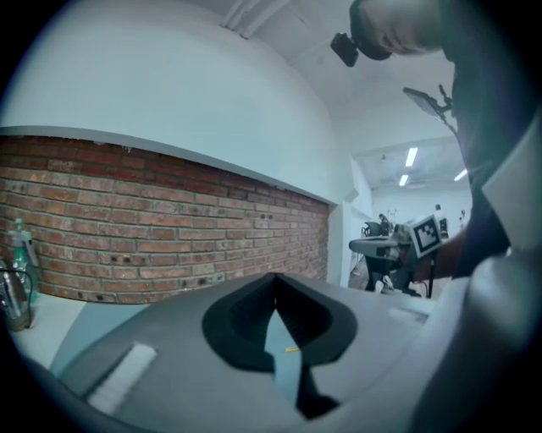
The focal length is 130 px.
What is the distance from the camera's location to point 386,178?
3.743 metres

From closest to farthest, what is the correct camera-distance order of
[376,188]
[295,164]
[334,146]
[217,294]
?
1. [217,294]
2. [295,164]
3. [334,146]
4. [376,188]

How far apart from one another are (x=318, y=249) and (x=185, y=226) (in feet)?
4.236

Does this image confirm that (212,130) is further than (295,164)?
No

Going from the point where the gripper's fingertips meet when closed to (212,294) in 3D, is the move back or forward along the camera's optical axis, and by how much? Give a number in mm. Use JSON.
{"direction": "back", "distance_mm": 41}

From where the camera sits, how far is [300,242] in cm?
113.0

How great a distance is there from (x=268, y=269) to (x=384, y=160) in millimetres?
4503

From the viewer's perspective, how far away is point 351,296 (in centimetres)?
6.3

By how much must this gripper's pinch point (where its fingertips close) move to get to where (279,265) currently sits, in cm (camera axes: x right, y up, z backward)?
(4.1, -33.9, -81.4)

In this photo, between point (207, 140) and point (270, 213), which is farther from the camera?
point (270, 213)

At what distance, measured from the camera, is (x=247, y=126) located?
60.6 centimetres

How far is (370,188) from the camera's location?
4223 millimetres

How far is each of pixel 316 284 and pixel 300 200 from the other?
43.53 inches

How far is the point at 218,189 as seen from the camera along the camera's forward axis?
63.8 cm

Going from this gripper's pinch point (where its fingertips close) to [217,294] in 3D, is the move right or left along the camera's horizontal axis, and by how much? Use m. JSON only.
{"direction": "left", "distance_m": 0.043}

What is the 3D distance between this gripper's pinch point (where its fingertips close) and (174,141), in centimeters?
56.0

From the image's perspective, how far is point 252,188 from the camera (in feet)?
2.603

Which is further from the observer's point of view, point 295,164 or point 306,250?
point 306,250

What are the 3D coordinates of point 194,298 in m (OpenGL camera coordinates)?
(-0.047, -0.052, -0.062)

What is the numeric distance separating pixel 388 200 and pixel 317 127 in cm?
488.4

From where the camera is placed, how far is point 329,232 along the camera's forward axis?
1583mm

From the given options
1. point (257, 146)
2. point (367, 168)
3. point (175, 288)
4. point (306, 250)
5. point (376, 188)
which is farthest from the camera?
point (376, 188)

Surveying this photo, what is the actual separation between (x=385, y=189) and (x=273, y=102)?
18.177 feet

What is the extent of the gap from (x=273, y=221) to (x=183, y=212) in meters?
0.568

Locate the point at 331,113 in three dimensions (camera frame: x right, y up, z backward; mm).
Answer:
(1008, 1717, -1749)

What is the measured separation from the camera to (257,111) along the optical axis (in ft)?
2.144

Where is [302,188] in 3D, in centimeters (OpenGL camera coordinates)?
(22.4, 19.2, -92.9)
